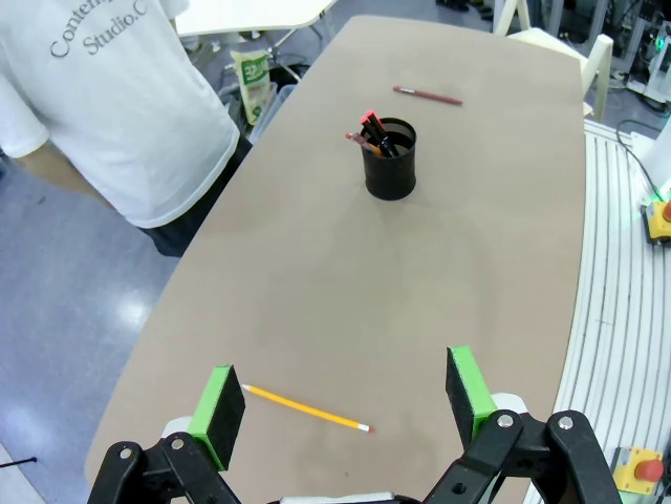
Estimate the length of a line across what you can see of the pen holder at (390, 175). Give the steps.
Actual span ≈ 7.1 cm
Edges: (364, 159), (413, 159)
Apparent span = 413 − 364 = 49 px
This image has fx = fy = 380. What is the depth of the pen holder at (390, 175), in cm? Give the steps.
Depth = focal length × actual span ÷ apparent span = 380 × 7.1 ÷ 49 = 55.1 cm
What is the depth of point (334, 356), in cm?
49.4
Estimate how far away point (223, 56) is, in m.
2.66
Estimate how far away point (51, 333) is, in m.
1.72
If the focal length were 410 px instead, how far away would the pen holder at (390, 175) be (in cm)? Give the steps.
Depth = focal length × actual span ÷ apparent span = 410 × 7.1 ÷ 49 = 59.4 cm
